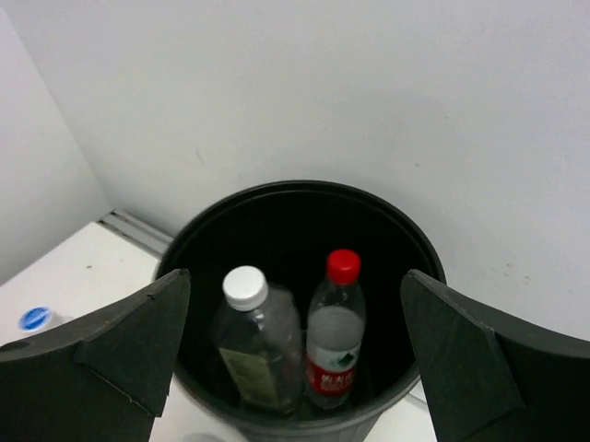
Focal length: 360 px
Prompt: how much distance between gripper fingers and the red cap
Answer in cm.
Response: 14.2

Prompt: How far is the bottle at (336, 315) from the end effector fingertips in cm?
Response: 17.0

